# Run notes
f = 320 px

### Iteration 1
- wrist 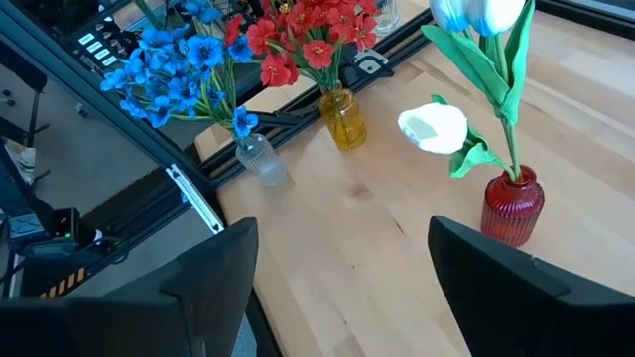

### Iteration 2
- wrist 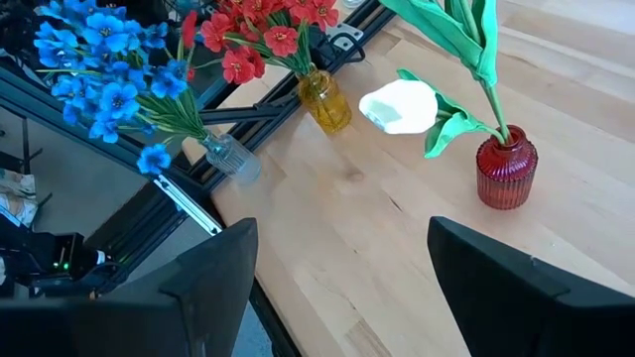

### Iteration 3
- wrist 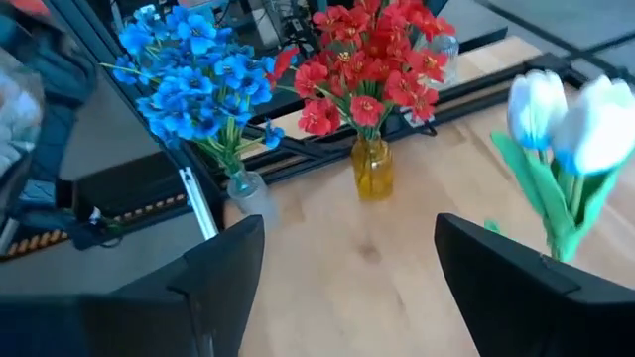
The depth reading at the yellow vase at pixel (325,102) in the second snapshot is fifty-one centimetres.
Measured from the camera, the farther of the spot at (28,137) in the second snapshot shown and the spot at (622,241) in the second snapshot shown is the spot at (28,137) in the second snapshot shown.
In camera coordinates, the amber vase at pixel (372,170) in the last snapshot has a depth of fifty centimetres.
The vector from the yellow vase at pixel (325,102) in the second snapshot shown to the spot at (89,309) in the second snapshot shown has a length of fifty centimetres.
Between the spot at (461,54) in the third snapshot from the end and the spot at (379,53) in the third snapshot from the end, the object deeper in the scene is the spot at (379,53) in the third snapshot from the end.
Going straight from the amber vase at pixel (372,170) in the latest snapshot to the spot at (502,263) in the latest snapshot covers forty-three centimetres.
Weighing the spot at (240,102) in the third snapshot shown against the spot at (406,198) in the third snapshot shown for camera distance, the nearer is the spot at (240,102) in the third snapshot shown.
